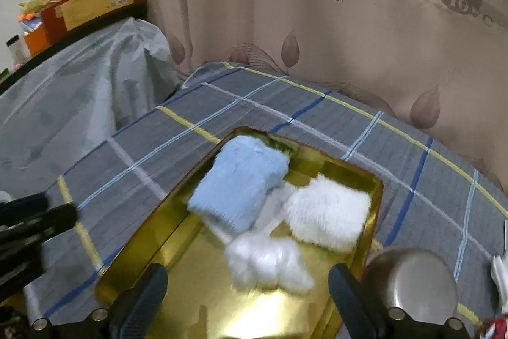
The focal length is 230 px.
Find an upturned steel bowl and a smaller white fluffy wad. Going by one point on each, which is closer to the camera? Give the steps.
Upturned steel bowl: pixel (412, 282), depth ≈ 15.2 cm
Smaller white fluffy wad: pixel (268, 264), depth ≈ 17.5 cm
Depths: 15.2 < 17.5
Closer: upturned steel bowl
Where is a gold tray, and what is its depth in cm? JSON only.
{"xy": [249, 336], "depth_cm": 17.5}
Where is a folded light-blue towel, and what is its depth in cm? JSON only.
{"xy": [242, 183], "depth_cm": 21.5}
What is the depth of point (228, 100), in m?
0.385
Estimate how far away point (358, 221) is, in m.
0.182
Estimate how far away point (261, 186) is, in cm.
21.6
